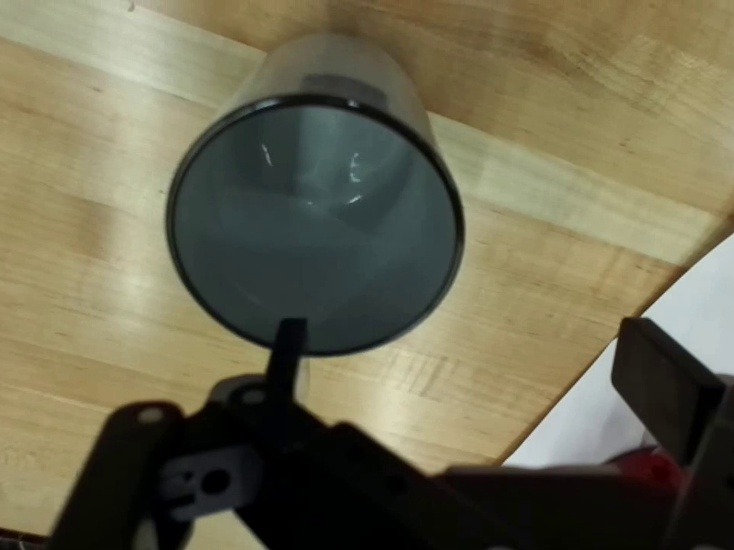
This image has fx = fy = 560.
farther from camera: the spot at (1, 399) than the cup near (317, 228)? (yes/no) Yes
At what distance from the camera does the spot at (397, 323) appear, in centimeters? The spot at (397, 323) sits about 15.2 cm away.
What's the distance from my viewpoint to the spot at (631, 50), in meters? Estimated at 0.216 m.
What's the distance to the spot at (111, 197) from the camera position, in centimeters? It's about 23.4 cm away.
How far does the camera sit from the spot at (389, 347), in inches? It's about 10.9 in away.
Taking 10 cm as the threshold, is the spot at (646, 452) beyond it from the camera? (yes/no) Yes
